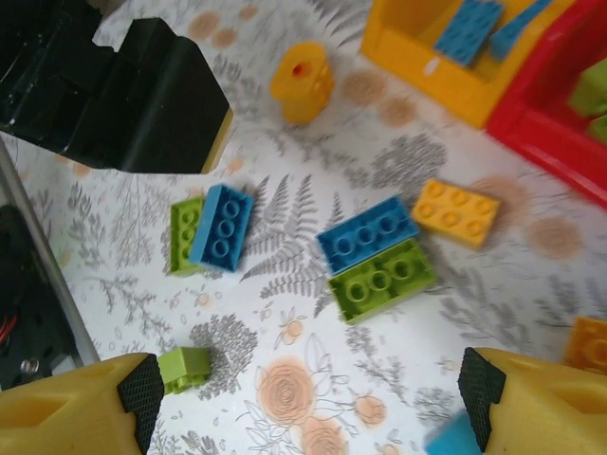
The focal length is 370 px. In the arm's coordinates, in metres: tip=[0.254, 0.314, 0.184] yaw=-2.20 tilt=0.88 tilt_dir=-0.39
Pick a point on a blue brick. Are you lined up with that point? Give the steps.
Blue brick: pixel (369, 232)
Going straight down, the gripper lands at: (381, 377)
Gap right in the image ≈ 0.003 m
Gap up in the image ≈ 0.093 m
Image right, in the arm's axes = (cos(yaw), sin(yaw)) = (cos(-2.20), sin(-2.20)) = (-0.589, -0.808)
Image up, in the arm's axes = (-sin(yaw), cos(yaw)) = (0.808, -0.589)
Move = gap right × image right + gap up × image up = 0.003 × (-0.589, -0.808) + 0.093 × (0.808, -0.589) = (0.073, -0.057) m
Goal = tip + move = (0.254, 0.314) + (0.073, -0.057) = (0.327, 0.257) m
Distance to move = √(0.073² + (-0.057)²) = 0.093 m
Lined up (within 0.02 m)? 0.093 ≥ 0.02, so no
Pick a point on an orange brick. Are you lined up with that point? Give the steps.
Orange brick: pixel (455, 211)
Going straight down, the gripper lands at: (381, 377)
Gap right in the image ≈ 0.061 m
Gap up in the image ≈ 0.099 m
Image right, in the arm's axes = (cos(yaw), sin(yaw)) = (cos(-2.20), sin(-2.20)) = (-0.589, -0.808)
Image up, in the arm's axes = (-sin(yaw), cos(yaw)) = (0.808, -0.589)
Move = gap right × image right + gap up × image up = 0.061 × (-0.589, -0.808) + 0.099 × (0.808, -0.589) = (0.044, -0.108) m
Goal = tip + move = (0.254, 0.314) + (0.044, -0.108) = (0.298, 0.206) m
Distance to move = √(0.044² + (-0.108)²) = 0.117 m
Lined up (within 0.02 m)? 0.117 ≥ 0.02, so no
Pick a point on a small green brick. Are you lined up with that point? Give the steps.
Small green brick: pixel (185, 366)
Going straight down, the gripper lands at: (381, 377)
Gap right in the image ≈ -0.127 m
Gap up in the image ≈ 0.010 m
Image right, in the arm's axes = (cos(yaw), sin(yaw)) = (cos(-2.20), sin(-2.20)) = (-0.589, -0.808)
Image up, in the arm's axes = (-sin(yaw), cos(yaw)) = (0.808, -0.589)
Move = gap right × image right + gap up × image up = -0.127 × (-0.589, -0.808) + 0.010 × (0.808, -0.589) = (0.083, 0.097) m
Goal = tip + move = (0.254, 0.314) + (0.083, 0.097) = (0.337, 0.411) m
Distance to move = √(0.083² + 0.097²) = 0.128 m
Lined up (within 0.02 m)? 0.128 ≥ 0.02, so no
